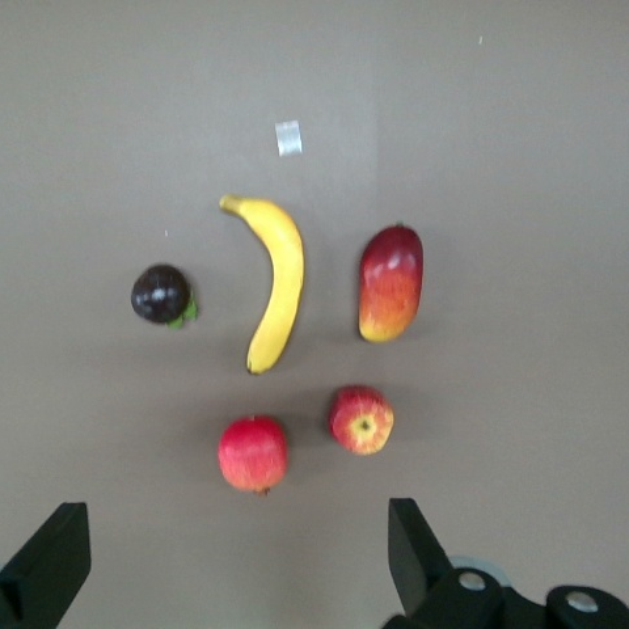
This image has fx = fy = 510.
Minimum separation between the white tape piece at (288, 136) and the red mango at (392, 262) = 5 inches
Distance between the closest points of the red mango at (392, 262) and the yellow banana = 2 inches
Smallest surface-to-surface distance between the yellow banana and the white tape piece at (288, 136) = 2 inches
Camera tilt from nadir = 11°
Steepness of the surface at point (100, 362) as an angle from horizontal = 0°
